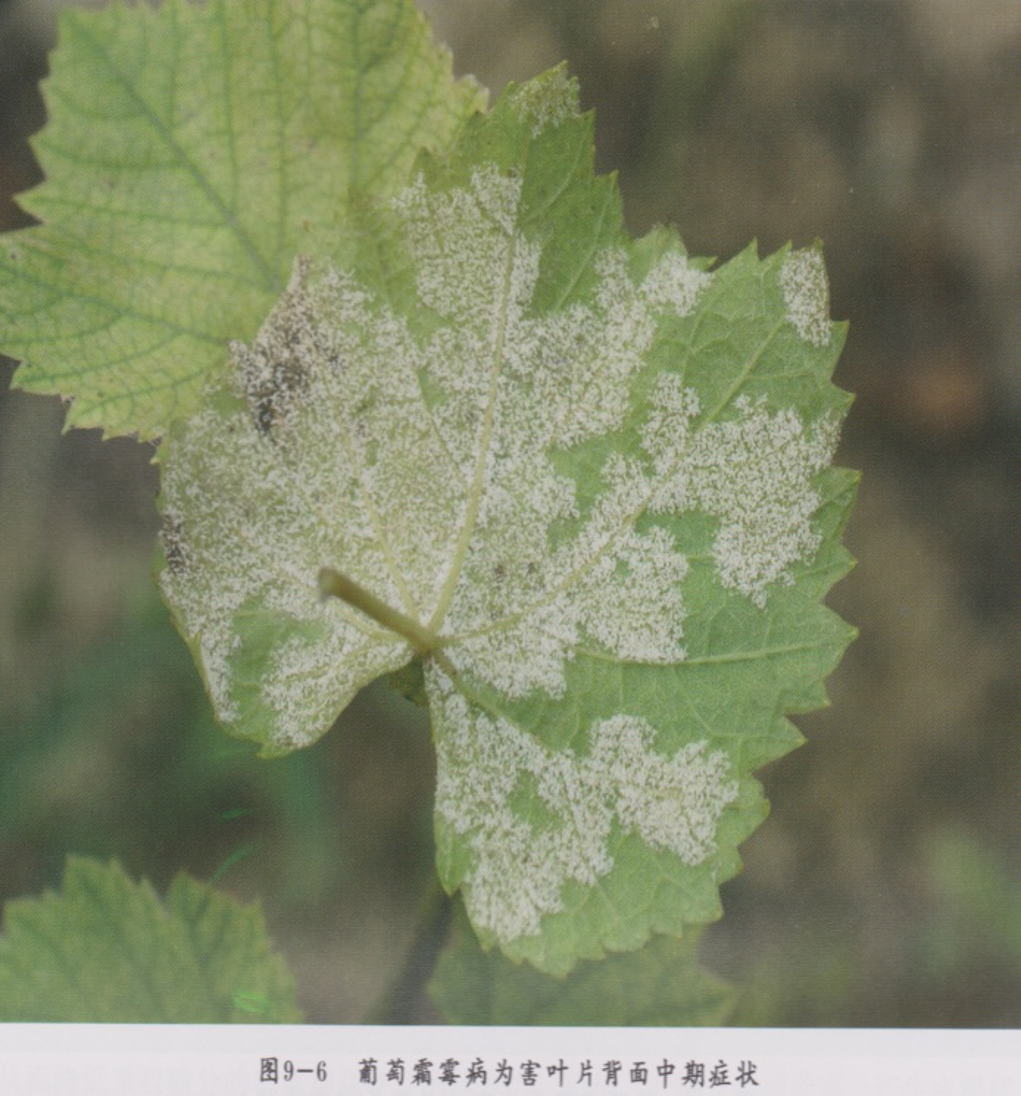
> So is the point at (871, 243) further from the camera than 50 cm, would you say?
no
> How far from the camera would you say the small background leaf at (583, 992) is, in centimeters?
26 cm
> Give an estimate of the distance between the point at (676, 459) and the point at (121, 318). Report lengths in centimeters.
8 cm
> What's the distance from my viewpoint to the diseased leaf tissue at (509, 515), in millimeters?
219 mm
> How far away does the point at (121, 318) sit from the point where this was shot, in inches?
9 in
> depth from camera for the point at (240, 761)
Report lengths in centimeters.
26 cm
